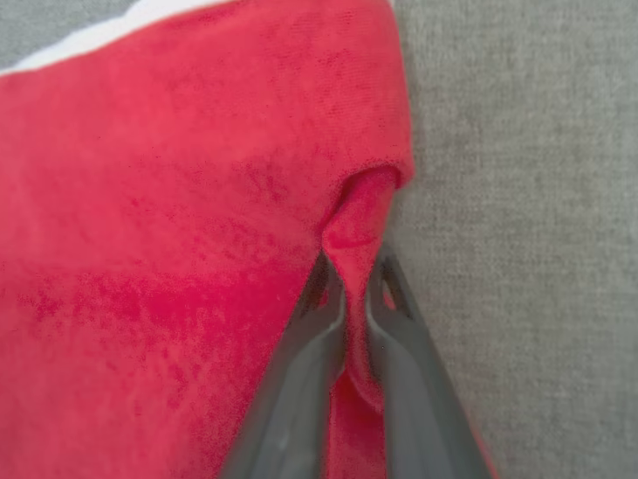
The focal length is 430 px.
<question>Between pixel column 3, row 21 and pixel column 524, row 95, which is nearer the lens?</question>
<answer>Pixel column 524, row 95.</answer>
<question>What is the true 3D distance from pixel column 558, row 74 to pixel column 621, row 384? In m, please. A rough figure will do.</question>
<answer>0.07 m.</answer>
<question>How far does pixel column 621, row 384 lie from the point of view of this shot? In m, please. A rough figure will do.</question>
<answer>0.08 m.</answer>
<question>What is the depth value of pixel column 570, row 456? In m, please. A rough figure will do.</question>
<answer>0.09 m.</answer>
